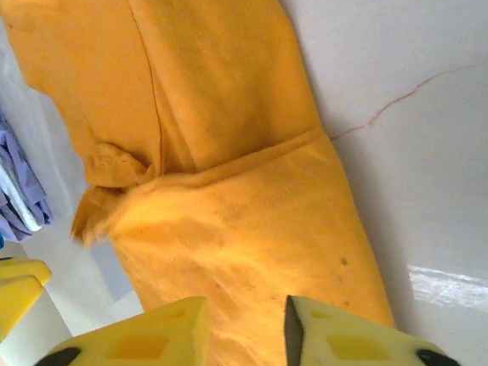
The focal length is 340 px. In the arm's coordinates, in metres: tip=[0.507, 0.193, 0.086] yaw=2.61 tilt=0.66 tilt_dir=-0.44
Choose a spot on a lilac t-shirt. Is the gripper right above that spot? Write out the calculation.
Lilac t-shirt: pixel (11, 171)
Spot straight below the gripper: (331, 226)
Gap right in the picture ≈ -0.375 m
Gap up in the picture ≈ -0.091 m (as if seen from straight overhead; perspective puts the point's pixel above the landing spot)
Picture right, in the arm's axes = (cos(yaw), sin(yaw)) = (cos(2.61), sin(2.61)) = (-0.862, 0.507)
Picture up, in the arm's axes = (-sin(yaw), cos(yaw)) = (-0.507, -0.862)
Move = gap right × picture right + gap up × picture up = -0.375 × (-0.862, 0.507) + (-0.091) × (-0.507, -0.862) = (0.369, -0.112) m
New position = tip + move = (0.507, 0.193) + (0.369, -0.112) = (0.876, 0.081) m
Distance to move = √(0.369² + (-0.112)²) = 0.386 m
Lined up (within 0.02 m)? 0.386 ≥ 0.02, so no
